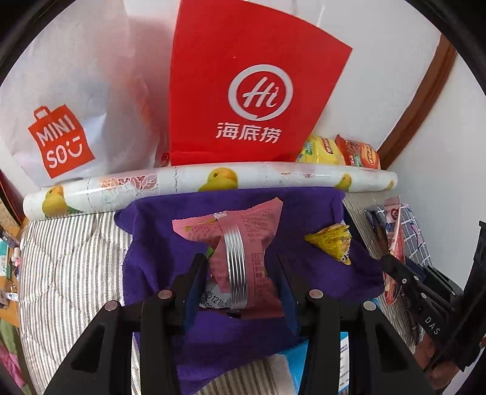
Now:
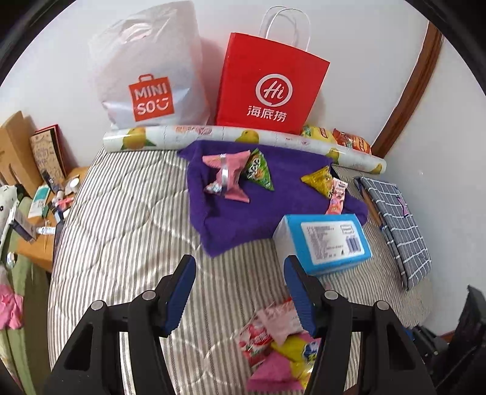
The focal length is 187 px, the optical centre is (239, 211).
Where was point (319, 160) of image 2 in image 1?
[328, 198]
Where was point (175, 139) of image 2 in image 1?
[104, 201]
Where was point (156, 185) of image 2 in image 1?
[93, 285]
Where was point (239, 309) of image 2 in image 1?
out of view
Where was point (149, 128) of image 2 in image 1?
[70, 187]
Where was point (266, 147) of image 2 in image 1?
[251, 191]
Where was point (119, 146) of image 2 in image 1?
[42, 217]
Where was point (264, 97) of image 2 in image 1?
[244, 107]
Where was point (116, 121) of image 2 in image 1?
[33, 179]
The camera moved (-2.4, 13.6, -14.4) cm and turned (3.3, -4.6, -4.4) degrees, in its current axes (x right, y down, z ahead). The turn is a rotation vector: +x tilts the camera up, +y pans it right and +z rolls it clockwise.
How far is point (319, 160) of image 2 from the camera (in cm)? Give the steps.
In image 1: (328, 198)
Lens distortion: too large to triangulate
Depth ~ 44.0 cm
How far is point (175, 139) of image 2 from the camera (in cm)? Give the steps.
In image 1: (104, 201)
Lens distortion: too large to triangulate
Depth ~ 35.5 cm
